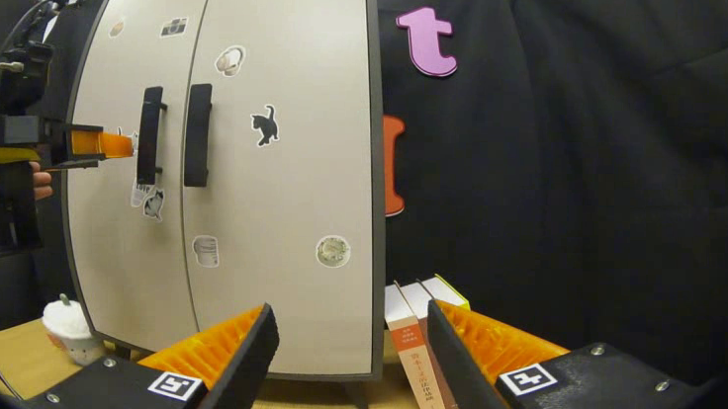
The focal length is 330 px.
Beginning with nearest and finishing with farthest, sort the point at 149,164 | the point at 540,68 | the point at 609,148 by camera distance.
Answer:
the point at 149,164 < the point at 609,148 < the point at 540,68

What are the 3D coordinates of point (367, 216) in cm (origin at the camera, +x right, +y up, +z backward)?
(0.4, -1.8, -39.6)

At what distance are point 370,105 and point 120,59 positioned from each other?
42.5cm

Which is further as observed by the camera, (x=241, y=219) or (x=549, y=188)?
(x=549, y=188)

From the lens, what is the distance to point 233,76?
1.189 feet

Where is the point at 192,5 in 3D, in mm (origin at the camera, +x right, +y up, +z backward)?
(-275, 349, -350)

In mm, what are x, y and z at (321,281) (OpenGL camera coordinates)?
(-53, -115, -402)

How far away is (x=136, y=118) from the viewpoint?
36.0 centimetres

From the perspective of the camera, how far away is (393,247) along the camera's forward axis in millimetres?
877

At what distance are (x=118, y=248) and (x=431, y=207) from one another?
75.7 cm

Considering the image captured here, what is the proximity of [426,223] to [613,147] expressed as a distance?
1.917 ft

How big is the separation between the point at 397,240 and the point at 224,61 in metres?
0.677

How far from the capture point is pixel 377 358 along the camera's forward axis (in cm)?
43.7

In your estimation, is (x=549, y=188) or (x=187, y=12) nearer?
(x=187, y=12)

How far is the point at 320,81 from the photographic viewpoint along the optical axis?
1.225ft

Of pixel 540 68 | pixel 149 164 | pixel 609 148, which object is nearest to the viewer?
pixel 149 164

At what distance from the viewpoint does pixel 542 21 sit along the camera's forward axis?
0.794 m

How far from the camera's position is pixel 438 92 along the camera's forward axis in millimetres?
859

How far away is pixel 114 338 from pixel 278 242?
16.51 inches

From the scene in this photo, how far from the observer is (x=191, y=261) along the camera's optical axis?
1.255 ft

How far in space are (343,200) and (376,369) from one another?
31.6 centimetres

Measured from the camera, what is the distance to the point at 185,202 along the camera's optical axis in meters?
0.372

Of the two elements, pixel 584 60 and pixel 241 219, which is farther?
pixel 584 60
